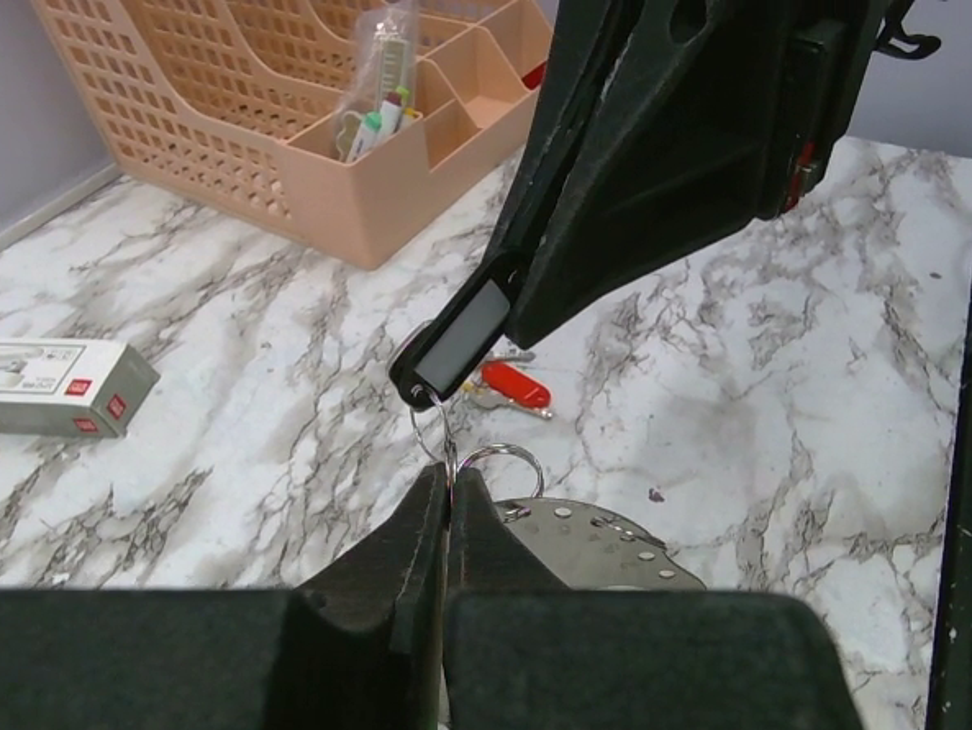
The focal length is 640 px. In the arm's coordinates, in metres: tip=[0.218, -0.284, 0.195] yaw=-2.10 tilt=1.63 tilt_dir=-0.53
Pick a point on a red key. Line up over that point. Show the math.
Red key: pixel (500, 376)
Spot straight below the gripper: (490, 724)
Offset right in the picture ~ 0.010 m
Offset up in the picture ~ 0.201 m
Picture right, in the arm's axes = (cos(yaw), sin(yaw)) = (cos(-2.10), sin(-2.10)) = (-0.505, -0.863)
Picture up, in the arm's axes = (-sin(yaw), cos(yaw)) = (0.863, -0.505)
Move = offset right * picture right + offset up * picture up = 0.010 * (-0.505, -0.863) + 0.201 * (0.863, -0.505) = (0.168, -0.110) m
Target = tip + move = (0.218, -0.284) + (0.168, -0.110) = (0.386, -0.394) m
Length of the move = sqrt(0.168**2 + (-0.110)**2) = 0.201 m
Lined up already (within 0.02 m)? 0.201 >= 0.02, so no
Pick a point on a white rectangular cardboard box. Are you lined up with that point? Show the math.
White rectangular cardboard box: pixel (35, 386)
Spot straight below the gripper: (490, 724)
Offset right in the picture ~ -0.269 m
Offset up in the picture ~ 0.180 m
Picture right, in the arm's axes = (cos(yaw), sin(yaw)) = (cos(-2.10), sin(-2.10)) = (-0.505, -0.863)
Picture up, in the arm's axes = (-sin(yaw), cos(yaw)) = (0.863, -0.505)
Move = offset right * picture right + offset up * picture up = -0.269 * (-0.505, -0.863) + 0.180 * (0.863, -0.505) = (0.291, 0.141) m
Target = tip + move = (0.218, -0.284) + (0.291, 0.141) = (0.509, -0.143) m
Length of the move = sqrt(0.291**2 + 0.141**2) = 0.323 m
Lined up (within 0.02 m)? 0.323 >= 0.02, so no
